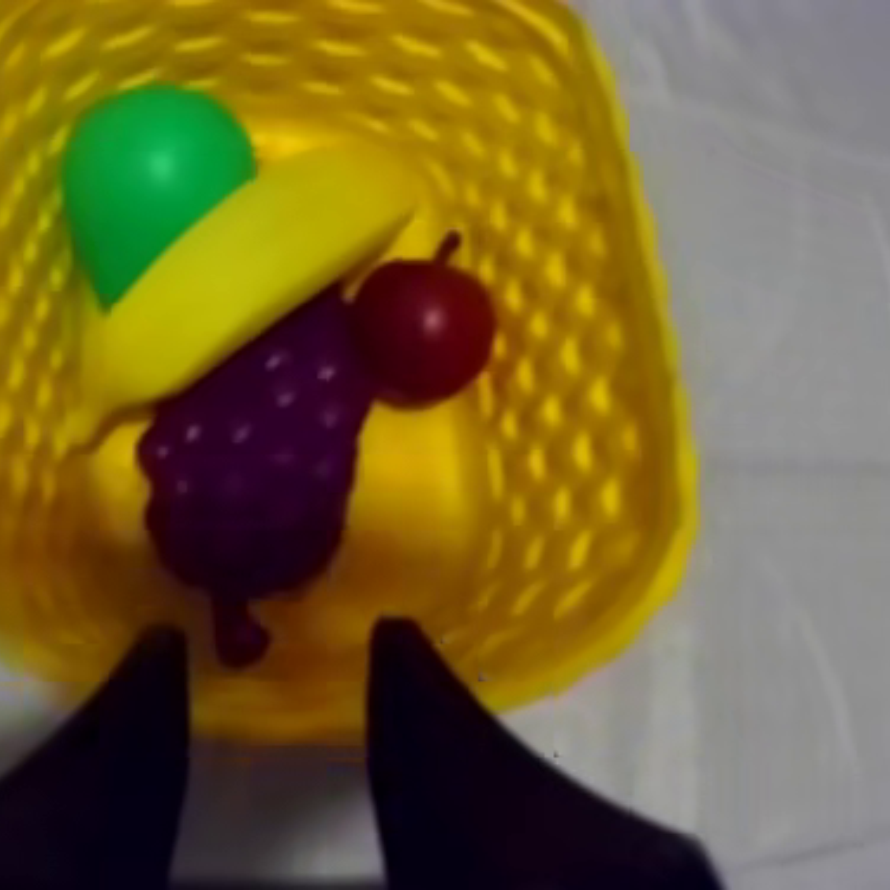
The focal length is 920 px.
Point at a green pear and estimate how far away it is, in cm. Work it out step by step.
Pixel: (157, 171)
Endpoints: (72, 232), (216, 102)
Size in the image = √((216 - 72)² + (232 - 102)²) = 194 px
Physical size ≈ 5.7 cm
Distance = focal length × physical size / size in the image = 920 × 5.7 / 194 = 27.0 cm
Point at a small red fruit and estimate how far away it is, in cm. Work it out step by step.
Pixel: (420, 330)
Endpoints: (393, 263), (457, 392)
Size in the image = √((457 - 393)² + (392 - 263)²) = 144 px
Physical size ≈ 4.5 cm
Distance = focal length × physical size / size in the image = 920 × 4.5 / 144 = 28.8 cm
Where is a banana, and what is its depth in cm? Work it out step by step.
Pixel: (252, 266)
Endpoints: (188, 230), (259, 333)
Size in the image = √((259 - 188)² + (333 - 230)²) = 125 px
Physical size ≈ 3.5 cm
Distance = focal length × physical size / size in the image = 920 × 3.5 / 125 = 25.8 cm
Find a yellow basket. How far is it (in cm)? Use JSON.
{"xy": [626, 353], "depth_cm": 24.4}
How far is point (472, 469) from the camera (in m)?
0.306
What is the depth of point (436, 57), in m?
0.282
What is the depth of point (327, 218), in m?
0.253
